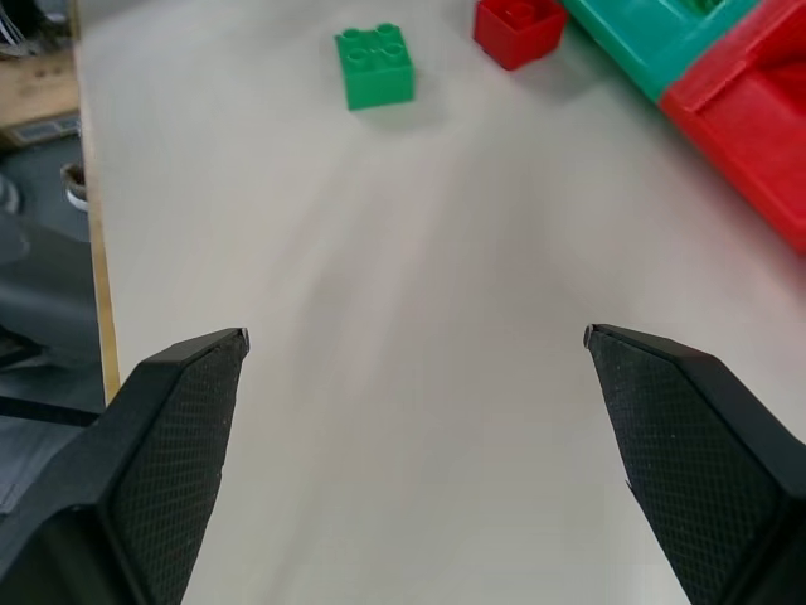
Which word wrongly describes where the green block at (x=375, y=62) is relative to the red block at (x=516, y=32), left or right? Answer: right
Reading this image like a line of Arabic text, which would you reach first, the red block at (x=516, y=32) or the green block at (x=375, y=62)? Answer: the red block
